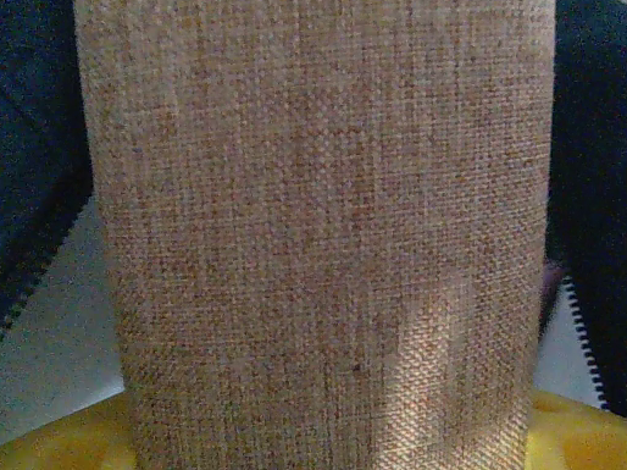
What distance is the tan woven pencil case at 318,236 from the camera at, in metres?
0.060
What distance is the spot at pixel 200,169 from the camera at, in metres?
0.058
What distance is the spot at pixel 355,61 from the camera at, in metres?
0.057
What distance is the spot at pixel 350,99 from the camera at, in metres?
0.058
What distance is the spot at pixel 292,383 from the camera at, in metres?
0.063
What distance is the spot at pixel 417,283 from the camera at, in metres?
0.062
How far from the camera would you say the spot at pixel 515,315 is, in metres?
0.065
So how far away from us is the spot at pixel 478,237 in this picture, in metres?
0.062
